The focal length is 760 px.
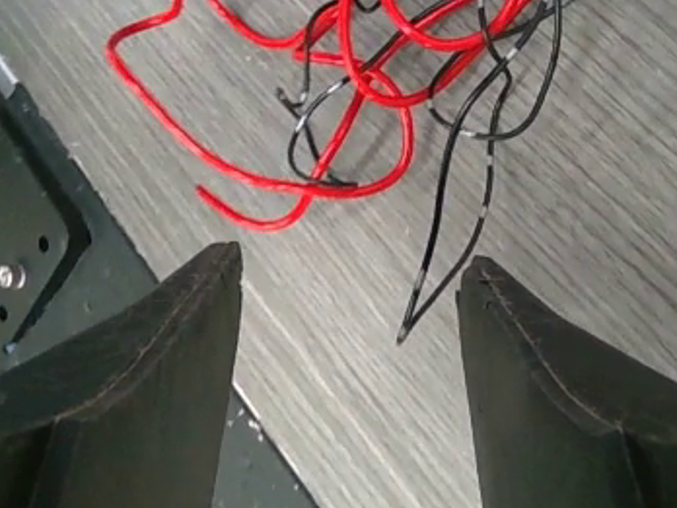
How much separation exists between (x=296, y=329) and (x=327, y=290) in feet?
0.057

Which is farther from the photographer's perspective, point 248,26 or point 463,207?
point 248,26

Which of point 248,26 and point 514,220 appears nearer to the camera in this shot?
point 514,220

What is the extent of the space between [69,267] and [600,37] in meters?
0.203

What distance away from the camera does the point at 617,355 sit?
95mm

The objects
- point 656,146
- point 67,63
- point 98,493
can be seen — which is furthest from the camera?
point 67,63

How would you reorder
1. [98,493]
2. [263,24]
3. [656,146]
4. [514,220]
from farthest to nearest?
[263,24], [514,220], [656,146], [98,493]

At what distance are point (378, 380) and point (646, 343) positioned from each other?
0.074 meters

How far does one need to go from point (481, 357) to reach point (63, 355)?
62 millimetres

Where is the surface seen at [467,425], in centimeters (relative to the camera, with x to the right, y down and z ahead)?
(3.4, 4.4, 20.2)

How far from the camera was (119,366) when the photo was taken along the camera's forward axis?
0.296 ft

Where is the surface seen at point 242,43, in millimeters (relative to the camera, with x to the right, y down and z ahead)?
(-29, -64, 226)

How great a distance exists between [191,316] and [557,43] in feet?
0.358

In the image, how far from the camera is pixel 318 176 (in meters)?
0.209

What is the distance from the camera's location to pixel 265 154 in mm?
228

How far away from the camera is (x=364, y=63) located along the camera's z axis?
0.196 meters

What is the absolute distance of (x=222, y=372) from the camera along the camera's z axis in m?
0.133

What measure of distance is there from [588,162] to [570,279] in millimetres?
28

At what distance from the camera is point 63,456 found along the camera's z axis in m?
0.064

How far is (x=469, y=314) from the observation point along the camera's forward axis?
133mm

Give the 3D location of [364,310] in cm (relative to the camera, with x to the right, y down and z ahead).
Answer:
(0.7, 1.5, 21.5)

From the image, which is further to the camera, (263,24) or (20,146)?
(20,146)

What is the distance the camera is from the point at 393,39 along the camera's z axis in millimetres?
191
